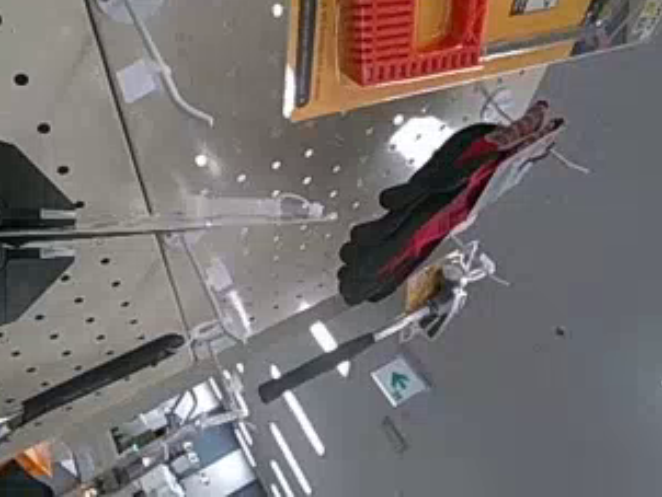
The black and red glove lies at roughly 35.4 cm from the camera.
